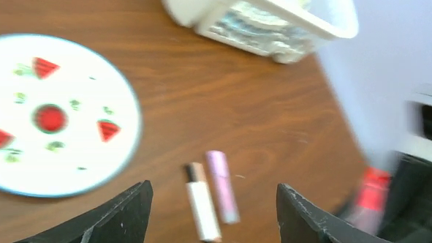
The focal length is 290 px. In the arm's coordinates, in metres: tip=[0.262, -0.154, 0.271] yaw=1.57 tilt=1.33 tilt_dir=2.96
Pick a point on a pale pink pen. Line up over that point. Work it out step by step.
Pale pink pen: pixel (222, 196)
Going straight down, the gripper lands at: (95, 235)
Error right in the picture ≈ 0.176 m
Error up in the picture ≈ 0.069 m
Picture right, in the arm's axes = (cos(yaw), sin(yaw)) = (cos(1.57), sin(1.57)) = (0.001, 1.000)
Picture up, in the arm's axes = (-sin(yaw), cos(yaw)) = (-1.000, 0.001)
Move = error right × picture right + error up × picture up = 0.176 × (0.001, 1.000) + 0.069 × (-1.000, 0.001) = (-0.069, 0.176) m
Goal = tip + move = (0.262, -0.154) + (-0.069, 0.176) = (0.193, 0.022) m
Distance to move = √((-0.069)² + 0.176²) = 0.189 m
Already lined up (within 0.02 m)? 0.189 ≥ 0.02, so no
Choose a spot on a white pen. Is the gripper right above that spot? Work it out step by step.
White pen: pixel (202, 211)
Going straight down, the gripper lands at: (95, 235)
Error right in the picture ≈ 0.143 m
Error up in the picture ≈ 0.042 m
Picture right, in the arm's axes = (cos(yaw), sin(yaw)) = (cos(1.57), sin(1.57)) = (0.001, 1.000)
Picture up, in the arm's axes = (-sin(yaw), cos(yaw)) = (-1.000, 0.001)
Move = error right × picture right + error up × picture up = 0.143 × (0.001, 1.000) + 0.042 × (-1.000, 0.001) = (-0.042, 0.143) m
Goal = tip + move = (0.262, -0.154) + (-0.042, 0.143) = (0.220, -0.011) m
Distance to move = √((-0.042)² + 0.143²) = 0.149 m
Lined up (within 0.02 m)? 0.149 ≥ 0.02, so no
